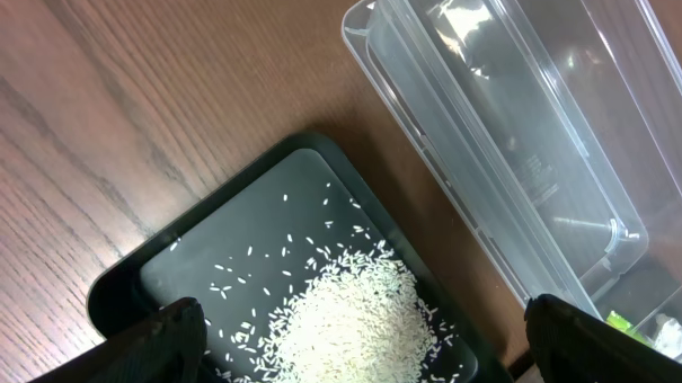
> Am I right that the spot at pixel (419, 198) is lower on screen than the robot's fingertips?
No
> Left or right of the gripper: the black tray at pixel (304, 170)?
Left
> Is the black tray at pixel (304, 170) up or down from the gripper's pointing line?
Down
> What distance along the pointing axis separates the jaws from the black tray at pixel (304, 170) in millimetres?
190 mm
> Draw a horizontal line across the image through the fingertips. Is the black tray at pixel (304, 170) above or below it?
Above
